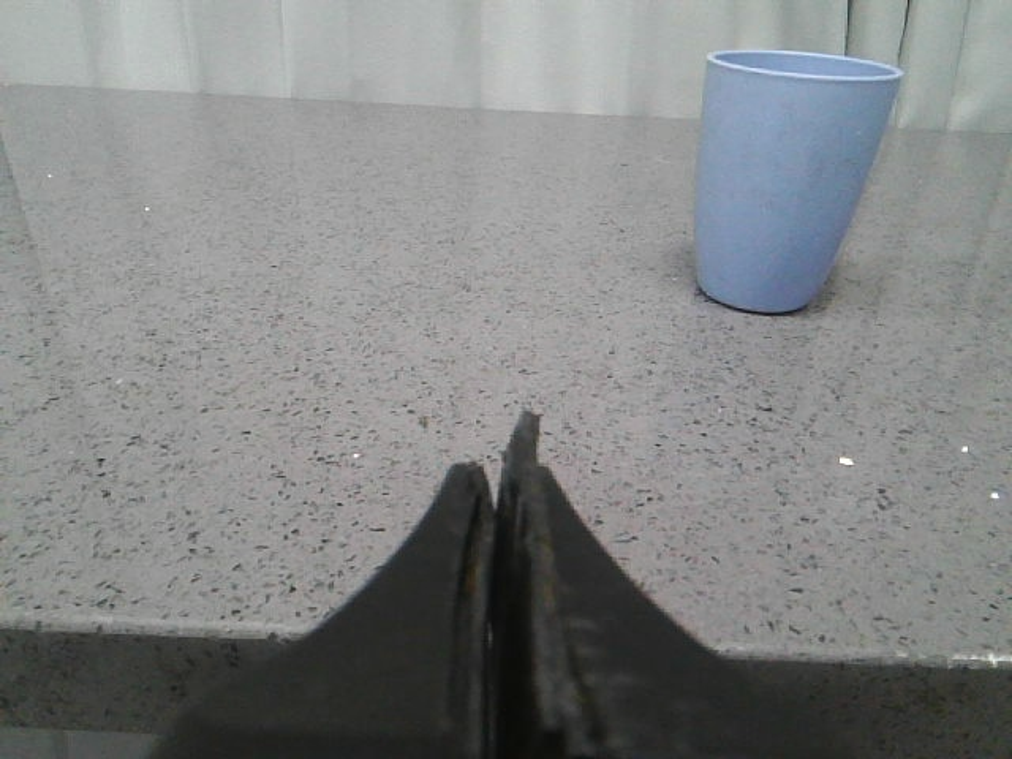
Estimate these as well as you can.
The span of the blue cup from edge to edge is 68 millimetres.
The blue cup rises 105 millimetres from the countertop.
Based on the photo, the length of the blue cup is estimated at 120 millimetres.
